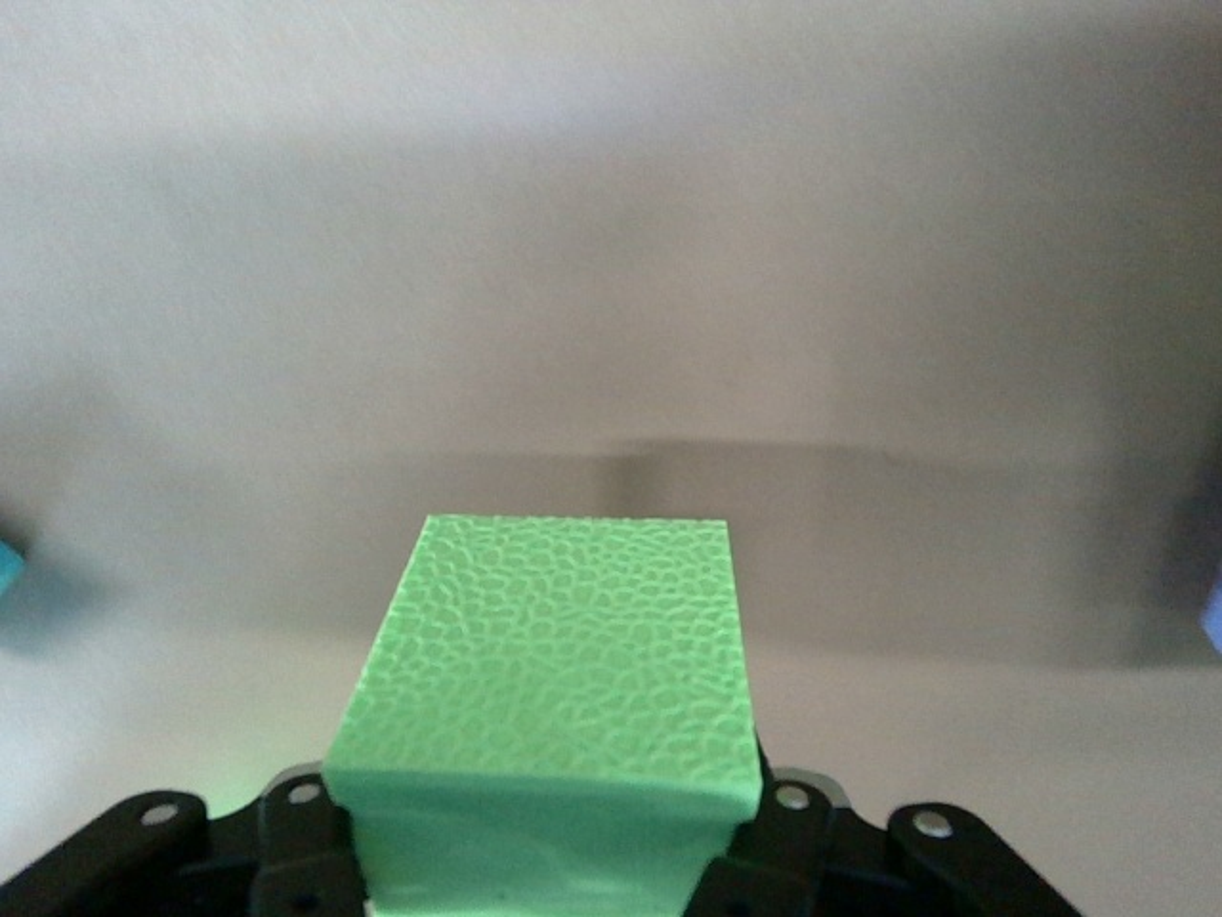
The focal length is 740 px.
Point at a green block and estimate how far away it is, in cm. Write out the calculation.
Pixel: (545, 755)
Endpoints: (347, 714), (751, 719)
Size in pixels = sqrt((751 - 347)^2 + (719 - 714)^2) = 404 px
Actual size ≈ 5.9 cm
Depth = focal length * actual size / size in pixels = 740 * 5.9 / 404 = 10.8 cm
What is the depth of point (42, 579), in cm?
24.9
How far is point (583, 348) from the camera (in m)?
0.180
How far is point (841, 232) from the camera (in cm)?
15.9
